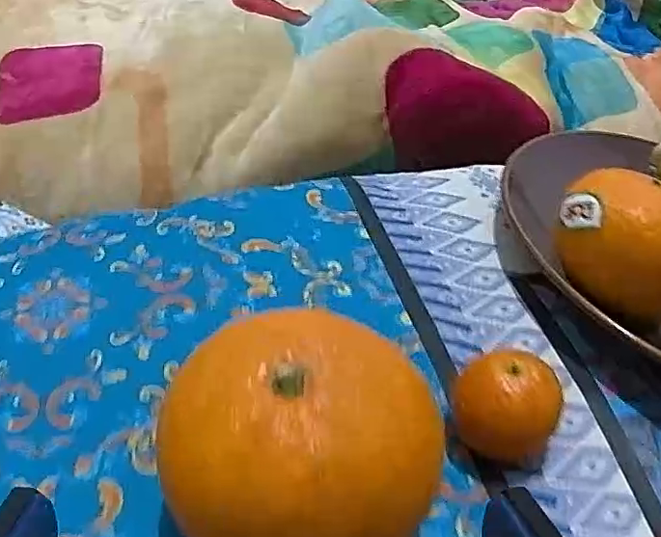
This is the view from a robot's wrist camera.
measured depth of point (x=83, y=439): 160 millimetres
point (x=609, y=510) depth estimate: 151 millimetres
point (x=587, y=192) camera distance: 191 millimetres
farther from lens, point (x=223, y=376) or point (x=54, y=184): point (x=54, y=184)
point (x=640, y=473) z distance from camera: 160 millimetres
